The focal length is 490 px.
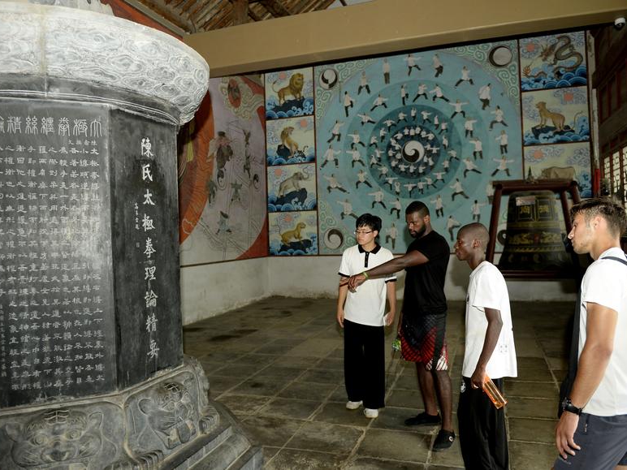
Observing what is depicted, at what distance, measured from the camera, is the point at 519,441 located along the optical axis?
2.98 metres

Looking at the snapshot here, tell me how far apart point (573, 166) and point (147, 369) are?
8.03m

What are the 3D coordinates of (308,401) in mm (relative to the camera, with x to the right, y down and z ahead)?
(-41, 1276, 3789)

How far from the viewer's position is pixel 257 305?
879 centimetres

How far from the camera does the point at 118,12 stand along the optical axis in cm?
587

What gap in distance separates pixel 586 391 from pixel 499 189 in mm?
4600

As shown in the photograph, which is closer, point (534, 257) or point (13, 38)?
point (13, 38)

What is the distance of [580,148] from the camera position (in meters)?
8.17

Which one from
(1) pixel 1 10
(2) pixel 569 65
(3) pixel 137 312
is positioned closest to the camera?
(1) pixel 1 10

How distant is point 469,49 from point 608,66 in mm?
2297

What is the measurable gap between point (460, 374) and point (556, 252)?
9.95 feet

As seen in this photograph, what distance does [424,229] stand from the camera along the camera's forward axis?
320 cm

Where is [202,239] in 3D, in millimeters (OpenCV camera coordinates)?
(-1715, 75, 7607)

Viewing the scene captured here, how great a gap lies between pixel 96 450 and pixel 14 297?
2.22ft

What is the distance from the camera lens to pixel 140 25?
2066mm

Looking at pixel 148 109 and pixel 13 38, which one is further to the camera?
pixel 148 109

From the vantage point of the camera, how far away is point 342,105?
9.30 metres

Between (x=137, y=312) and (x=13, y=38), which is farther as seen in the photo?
(x=137, y=312)

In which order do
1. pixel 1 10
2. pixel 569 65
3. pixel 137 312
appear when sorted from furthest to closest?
pixel 569 65 → pixel 137 312 → pixel 1 10

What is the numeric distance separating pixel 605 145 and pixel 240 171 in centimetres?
583

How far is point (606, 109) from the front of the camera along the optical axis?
24.5 feet

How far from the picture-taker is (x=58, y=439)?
185 centimetres

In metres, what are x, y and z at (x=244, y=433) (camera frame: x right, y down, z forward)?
(-0.36, 1.04, 2.58)
